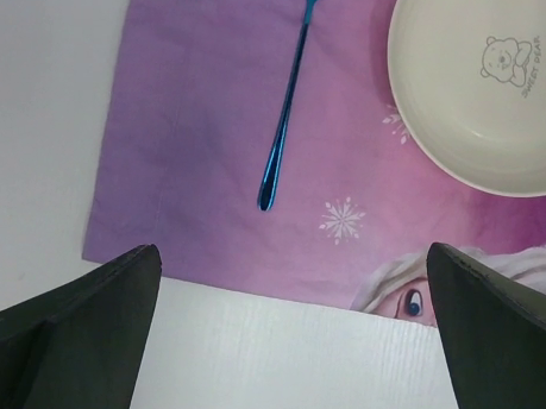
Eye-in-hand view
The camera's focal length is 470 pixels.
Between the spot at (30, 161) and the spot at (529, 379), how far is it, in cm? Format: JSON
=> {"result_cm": 34.2}
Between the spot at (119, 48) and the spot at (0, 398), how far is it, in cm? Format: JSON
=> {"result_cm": 29.9}
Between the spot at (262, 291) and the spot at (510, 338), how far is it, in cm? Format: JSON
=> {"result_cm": 27.0}
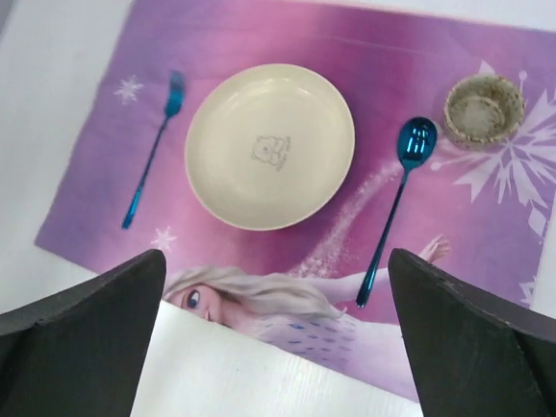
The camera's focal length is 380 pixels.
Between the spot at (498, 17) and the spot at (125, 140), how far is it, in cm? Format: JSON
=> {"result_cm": 48.2}
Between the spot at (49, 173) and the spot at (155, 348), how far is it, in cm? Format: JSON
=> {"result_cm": 29.8}
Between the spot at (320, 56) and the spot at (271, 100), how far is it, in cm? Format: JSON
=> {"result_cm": 8.2}
